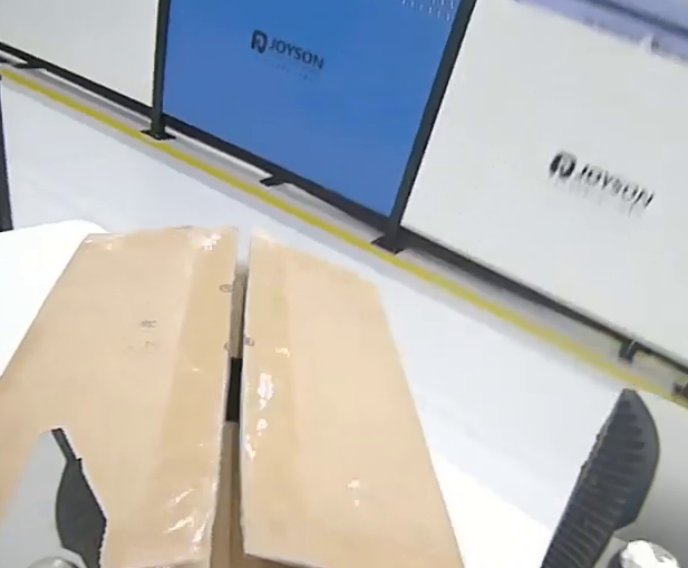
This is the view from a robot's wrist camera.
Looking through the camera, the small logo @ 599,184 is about 2.19 m away.
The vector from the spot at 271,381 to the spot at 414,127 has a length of 2.33 m.
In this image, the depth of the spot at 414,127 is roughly 2.49 m.
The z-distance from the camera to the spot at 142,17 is 2.95 m.
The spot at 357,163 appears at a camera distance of 2.68 m.
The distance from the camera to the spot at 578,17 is 2.08 m.
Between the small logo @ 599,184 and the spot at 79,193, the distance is 2.05 m.
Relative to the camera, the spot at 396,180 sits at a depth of 2.60 m.
